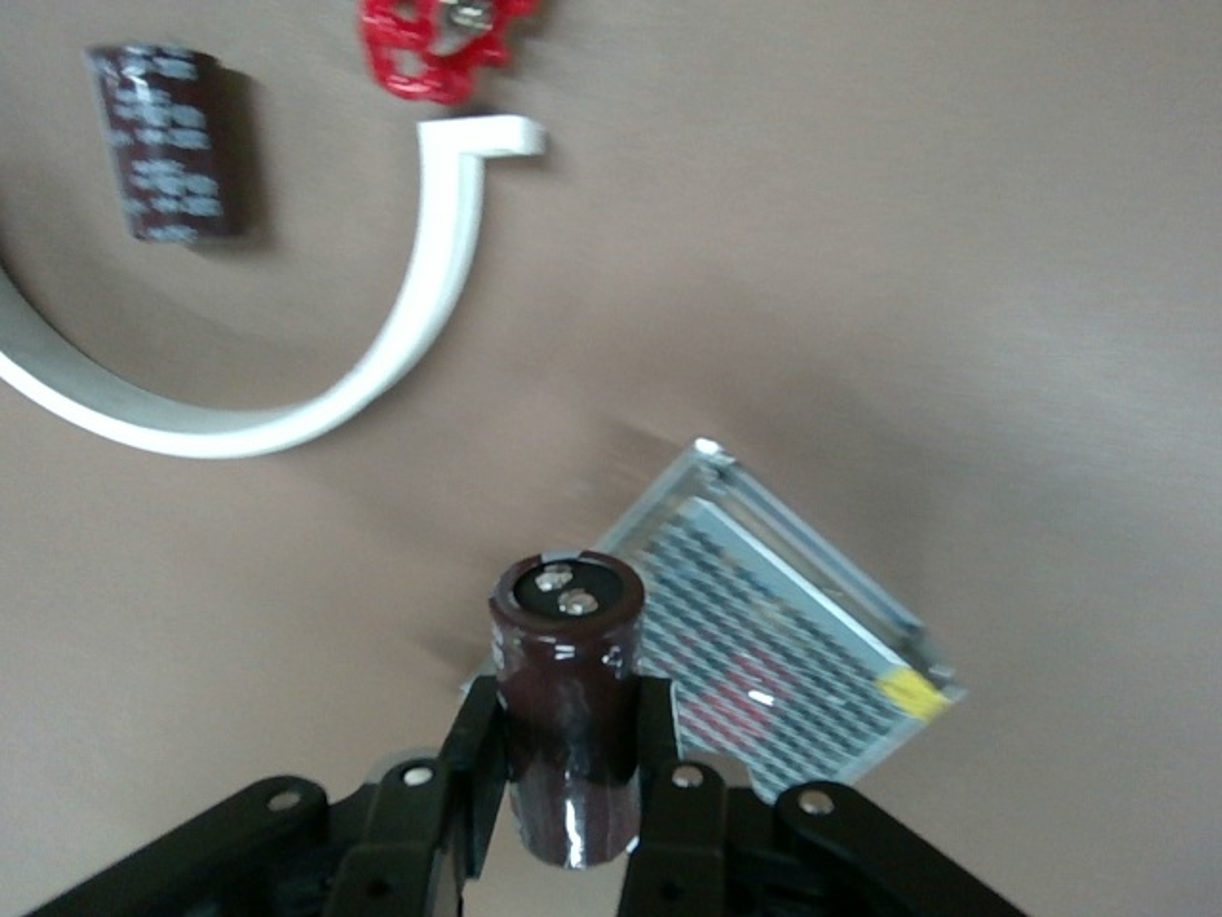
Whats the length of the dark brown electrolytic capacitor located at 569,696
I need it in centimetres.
It's 7 centimetres long.
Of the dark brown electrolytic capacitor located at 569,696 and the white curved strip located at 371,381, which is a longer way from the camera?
The white curved strip, it's more distant.
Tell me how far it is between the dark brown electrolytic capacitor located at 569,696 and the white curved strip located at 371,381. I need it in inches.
That's roughly 5 inches.
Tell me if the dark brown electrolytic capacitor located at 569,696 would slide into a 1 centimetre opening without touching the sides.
No
